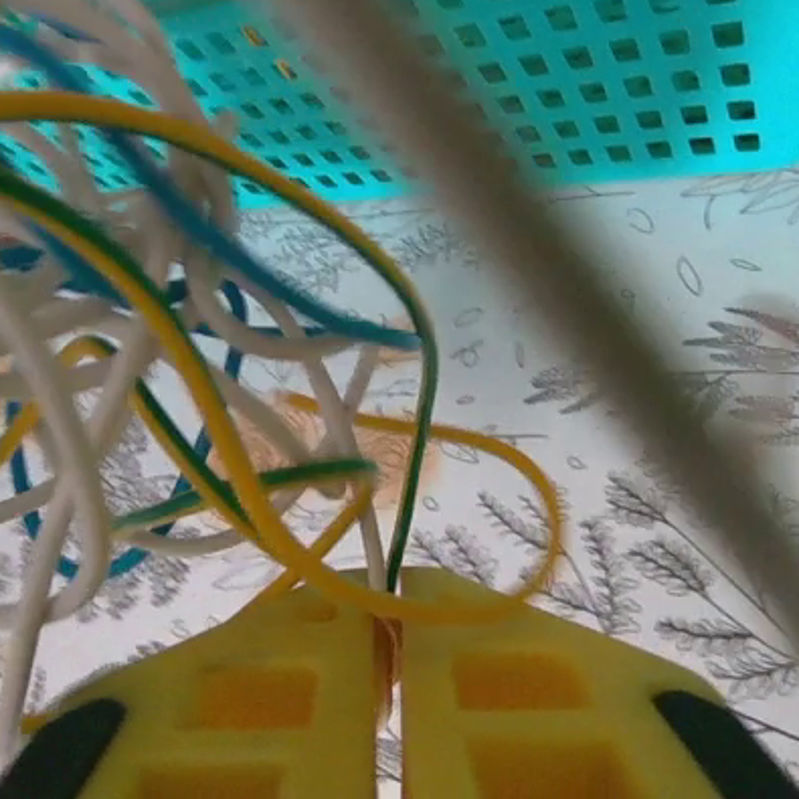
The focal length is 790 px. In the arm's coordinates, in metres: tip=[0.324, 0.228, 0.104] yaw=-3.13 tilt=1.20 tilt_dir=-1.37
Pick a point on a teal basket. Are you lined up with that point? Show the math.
Teal basket: pixel (632, 11)
Where the gripper would land, going straight down: (579, 761)
Error right in the image ≈ 0.053 m
Error up in the image ≈ 0.117 m
Image right, in the arm's axes = (cos(yaw), sin(yaw)) = (cos(-3.13), sin(-3.13)) = (-1.000, -0.012)
Image up, in the arm's axes = (-sin(yaw), cos(yaw)) = (0.012, -1.000)
Move = error right * image right + error up * image up = 0.053 * (-1.000, -0.012) + 0.117 * (0.012, -1.000) = (-0.052, -0.118) m
New position = tip + move = (0.324, 0.228) + (-0.052, -0.118) = (0.272, 0.110) m
Length of the move = sqrt((-0.052)^2 + (-0.118)^2) = 0.129 m
Lined up (within 0.02 m)? 0.129 >= 0.02, so no
